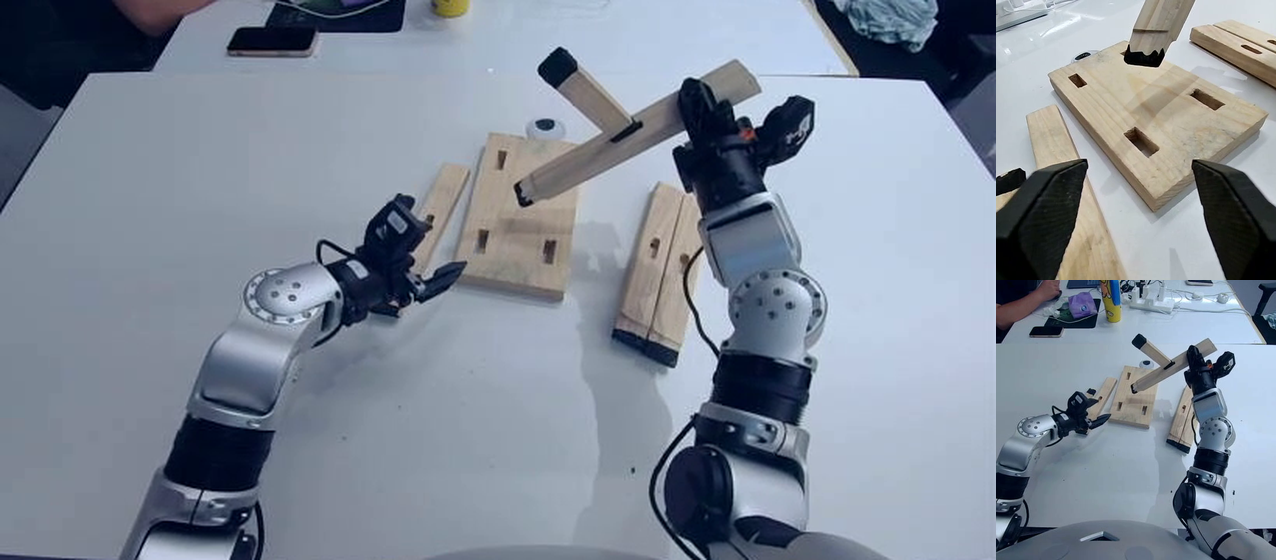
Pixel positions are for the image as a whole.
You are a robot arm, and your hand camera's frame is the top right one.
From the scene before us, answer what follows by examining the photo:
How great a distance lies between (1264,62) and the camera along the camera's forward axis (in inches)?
8.46

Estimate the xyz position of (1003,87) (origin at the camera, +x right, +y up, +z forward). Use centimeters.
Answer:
(-22.2, 8.8, 30.5)

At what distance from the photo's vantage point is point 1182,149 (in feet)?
0.472

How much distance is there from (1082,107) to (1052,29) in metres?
0.392

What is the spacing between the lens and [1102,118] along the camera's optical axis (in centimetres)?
18.1

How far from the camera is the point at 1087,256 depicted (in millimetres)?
108

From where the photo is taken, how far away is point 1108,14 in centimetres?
48.0

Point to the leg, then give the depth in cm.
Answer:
[1055, 142], 17.4 cm

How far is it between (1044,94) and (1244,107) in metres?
0.263

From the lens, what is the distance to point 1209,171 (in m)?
0.076

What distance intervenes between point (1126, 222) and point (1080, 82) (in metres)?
0.192

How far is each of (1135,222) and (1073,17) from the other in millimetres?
567

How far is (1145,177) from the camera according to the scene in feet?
0.433

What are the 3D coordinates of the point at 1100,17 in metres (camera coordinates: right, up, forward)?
(-0.091, 0.312, 0.475)

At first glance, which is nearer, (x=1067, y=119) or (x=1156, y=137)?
(x=1156, y=137)

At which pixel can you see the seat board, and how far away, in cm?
(1157,116), 17.3 cm

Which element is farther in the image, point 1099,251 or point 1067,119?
point 1067,119

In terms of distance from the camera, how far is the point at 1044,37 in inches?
17.10

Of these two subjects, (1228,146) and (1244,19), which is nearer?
(1228,146)
